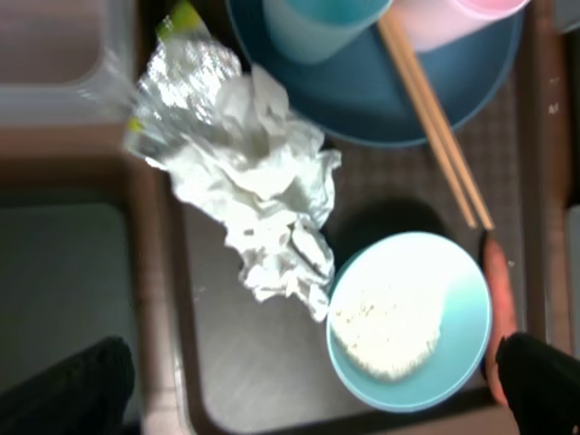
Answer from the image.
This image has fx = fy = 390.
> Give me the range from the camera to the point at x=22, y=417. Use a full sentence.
The point at x=22, y=417 is at a depth of 6.7 centimeters.
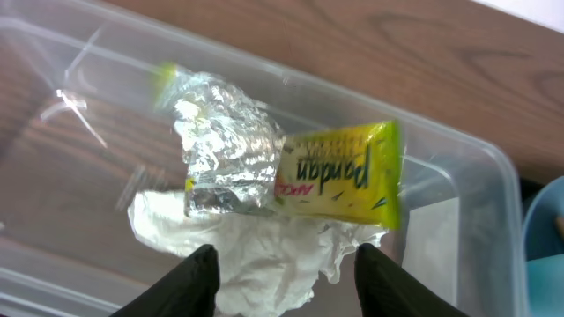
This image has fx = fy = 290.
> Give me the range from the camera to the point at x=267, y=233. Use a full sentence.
The point at x=267, y=233 is at a depth of 16.9 centimeters.
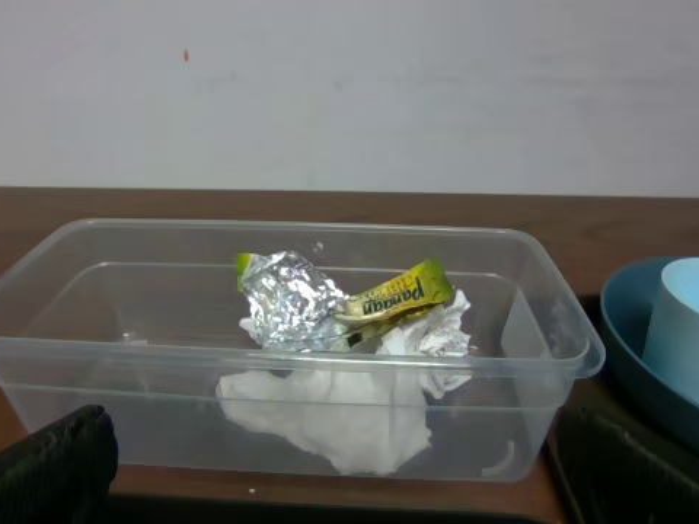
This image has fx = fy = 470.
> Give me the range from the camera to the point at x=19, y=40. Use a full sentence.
The point at x=19, y=40 is at a depth of 51.6 centimeters.
